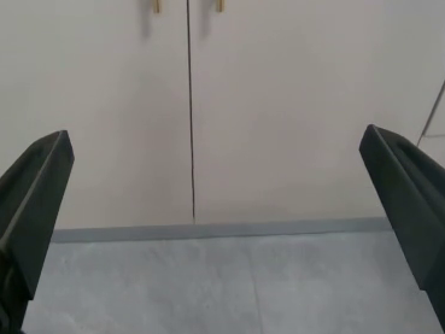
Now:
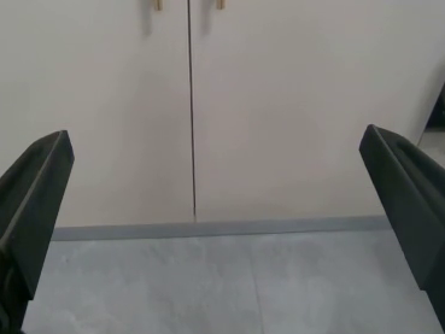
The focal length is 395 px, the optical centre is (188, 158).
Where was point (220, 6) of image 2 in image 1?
[219, 9]
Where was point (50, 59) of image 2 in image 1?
[49, 61]
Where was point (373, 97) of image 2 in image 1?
[372, 99]
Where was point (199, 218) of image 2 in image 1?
[198, 220]
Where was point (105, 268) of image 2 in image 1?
[104, 270]
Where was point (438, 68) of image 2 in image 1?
[437, 70]
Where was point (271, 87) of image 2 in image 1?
[270, 89]
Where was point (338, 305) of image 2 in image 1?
[337, 307]
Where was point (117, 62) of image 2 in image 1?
[116, 64]
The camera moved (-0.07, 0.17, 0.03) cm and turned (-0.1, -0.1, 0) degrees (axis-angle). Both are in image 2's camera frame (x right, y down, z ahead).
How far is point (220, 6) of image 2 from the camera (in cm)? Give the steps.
Same point in image 1: (219, 9)
Lens distortion: small
Without the rotation = (219, 9) rotated by (0.1, 0.1, 0) degrees = (220, 8)
Parallax in y = 8 − 6 = 2 px, too small to triangulate
Depth ≈ 50.9 cm
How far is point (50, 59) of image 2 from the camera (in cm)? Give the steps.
Same point in image 1: (49, 61)
Lens distortion: small
Without the rotation = (49, 61) rotated by (0.1, 0.1, 0) degrees = (50, 60)
Parallax in y = 60 − 59 = 1 px, too small to triangulate
Depth ≈ 58.2 cm
